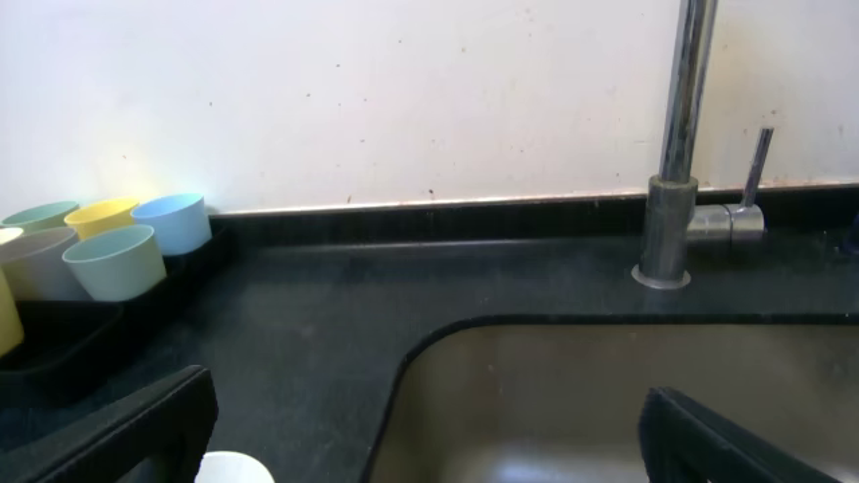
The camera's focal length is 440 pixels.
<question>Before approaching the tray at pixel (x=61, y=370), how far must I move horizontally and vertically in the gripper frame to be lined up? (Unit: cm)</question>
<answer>left: 28.6 centimeters, down: 16.8 centimeters</answer>
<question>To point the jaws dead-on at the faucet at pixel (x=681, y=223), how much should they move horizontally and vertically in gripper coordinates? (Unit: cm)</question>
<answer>right: 20.8 centimeters, down: 8.1 centimeters</answer>
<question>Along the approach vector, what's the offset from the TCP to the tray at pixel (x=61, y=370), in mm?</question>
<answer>about 175 millimeters</answer>
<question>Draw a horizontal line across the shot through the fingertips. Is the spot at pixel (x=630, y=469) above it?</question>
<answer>no</answer>
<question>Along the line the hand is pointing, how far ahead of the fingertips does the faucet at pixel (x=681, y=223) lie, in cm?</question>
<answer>about 26.7 centimeters</answer>
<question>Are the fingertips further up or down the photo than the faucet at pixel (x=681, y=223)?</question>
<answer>down</answer>
